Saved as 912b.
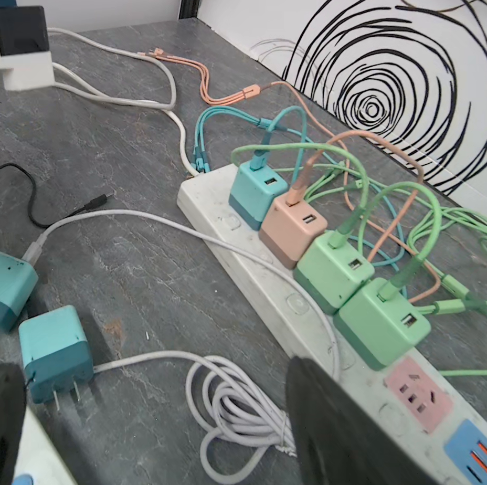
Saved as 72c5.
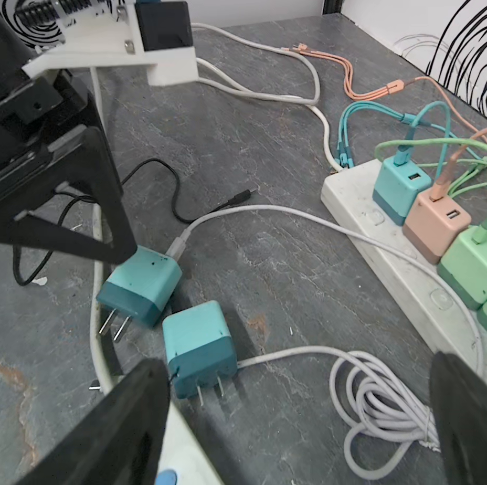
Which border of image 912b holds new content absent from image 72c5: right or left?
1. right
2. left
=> 1. right
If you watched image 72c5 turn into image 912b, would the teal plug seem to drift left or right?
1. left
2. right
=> 1. left
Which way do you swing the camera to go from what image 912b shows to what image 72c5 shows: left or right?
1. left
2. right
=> 1. left
